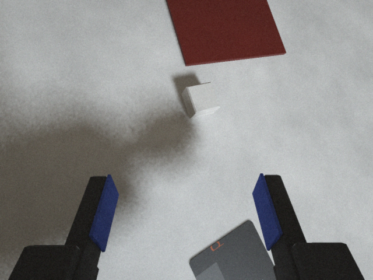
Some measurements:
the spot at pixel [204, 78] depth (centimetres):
17
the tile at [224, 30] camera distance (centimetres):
18
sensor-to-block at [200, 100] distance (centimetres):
15
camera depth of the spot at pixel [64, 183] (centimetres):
13
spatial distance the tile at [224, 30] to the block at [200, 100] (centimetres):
8
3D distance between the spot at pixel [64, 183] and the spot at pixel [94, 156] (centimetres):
2
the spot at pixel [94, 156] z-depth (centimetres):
14
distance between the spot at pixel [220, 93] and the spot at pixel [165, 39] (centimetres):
6
